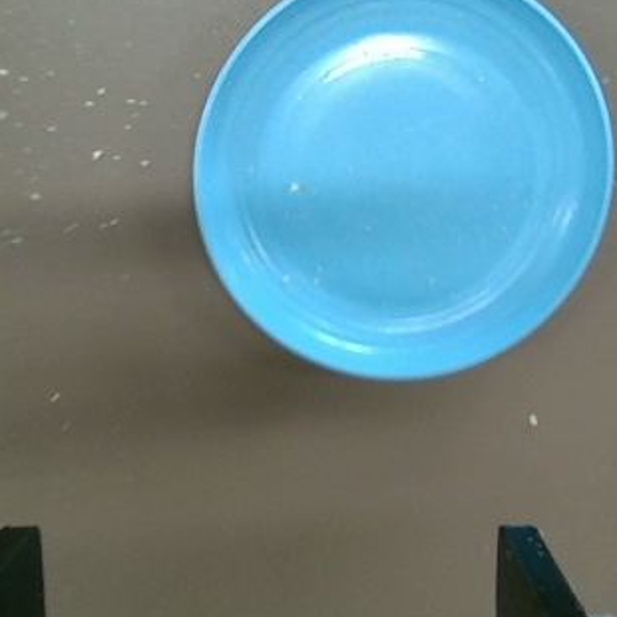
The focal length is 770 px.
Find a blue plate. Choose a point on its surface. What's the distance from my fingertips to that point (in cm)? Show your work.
Where the fingertips would meet: at (272, 542), depth ≈ 16.4 cm
Blue plate: at (403, 164), depth ≈ 37.8 cm
Forward = object depth - fingertip depth = 37.8 - 16.4 = 21.4 cm
Right of the fingertips ≈ 5.0 cm
Down from the fingertips ≈ -10.5 cm
Straight-line distance = √(forward² + right² + down²) = √(21.4² + 5.0² + (-10.5)²) = 24.4 cm
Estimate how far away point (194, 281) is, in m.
0.389
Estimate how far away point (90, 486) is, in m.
0.410
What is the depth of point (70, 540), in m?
0.416
